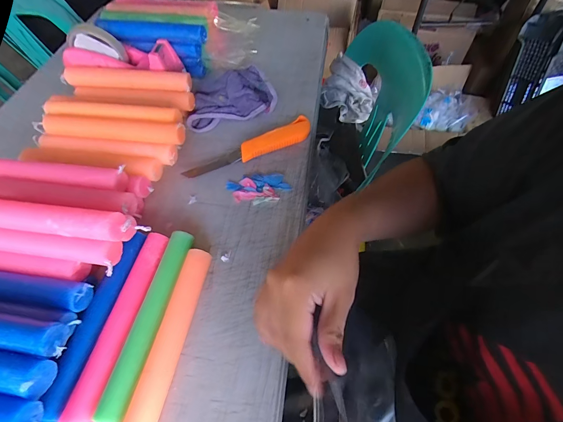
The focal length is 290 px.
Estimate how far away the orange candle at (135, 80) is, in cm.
46.6
